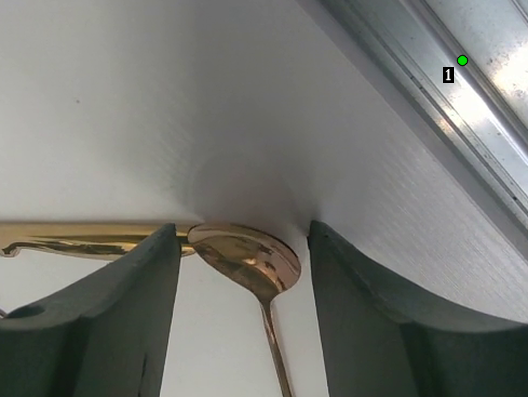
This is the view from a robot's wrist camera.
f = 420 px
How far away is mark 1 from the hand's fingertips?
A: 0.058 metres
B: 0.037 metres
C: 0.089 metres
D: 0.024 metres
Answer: C
